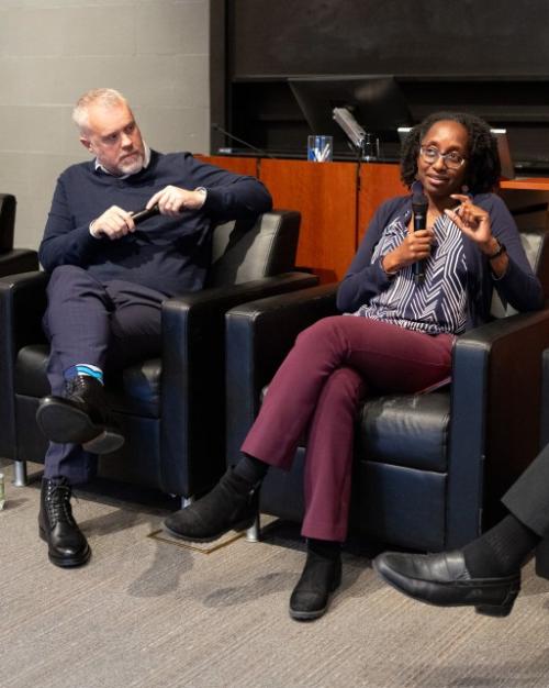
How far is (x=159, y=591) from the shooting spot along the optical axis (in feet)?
8.63

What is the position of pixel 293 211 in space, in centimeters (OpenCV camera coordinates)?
(6, -41, 344)

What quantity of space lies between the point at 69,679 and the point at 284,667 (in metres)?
0.44

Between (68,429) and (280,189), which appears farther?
(280,189)

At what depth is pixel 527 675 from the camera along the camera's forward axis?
2.23 m

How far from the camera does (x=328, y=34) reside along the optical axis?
542 centimetres

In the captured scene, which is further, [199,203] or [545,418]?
[199,203]

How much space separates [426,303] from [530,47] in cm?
258

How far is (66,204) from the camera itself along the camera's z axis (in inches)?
135

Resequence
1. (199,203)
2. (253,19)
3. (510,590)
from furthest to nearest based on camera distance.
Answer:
(253,19)
(199,203)
(510,590)

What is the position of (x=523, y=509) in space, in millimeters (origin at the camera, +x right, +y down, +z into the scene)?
(498, 331, 2205)

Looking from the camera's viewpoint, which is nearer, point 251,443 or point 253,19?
point 251,443

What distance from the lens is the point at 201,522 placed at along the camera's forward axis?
260cm

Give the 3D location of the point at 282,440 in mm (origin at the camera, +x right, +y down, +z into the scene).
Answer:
(19, 226, 2584)

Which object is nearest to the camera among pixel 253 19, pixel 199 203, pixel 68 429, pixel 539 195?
pixel 68 429

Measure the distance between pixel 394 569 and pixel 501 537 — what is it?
0.23 meters

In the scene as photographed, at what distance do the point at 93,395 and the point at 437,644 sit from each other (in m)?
1.05

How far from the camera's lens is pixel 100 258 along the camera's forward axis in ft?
10.9

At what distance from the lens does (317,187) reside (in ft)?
12.9

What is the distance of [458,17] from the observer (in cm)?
509

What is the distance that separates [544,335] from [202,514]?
3.25 ft

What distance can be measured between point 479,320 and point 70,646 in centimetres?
132

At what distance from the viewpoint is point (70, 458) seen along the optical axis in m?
2.94
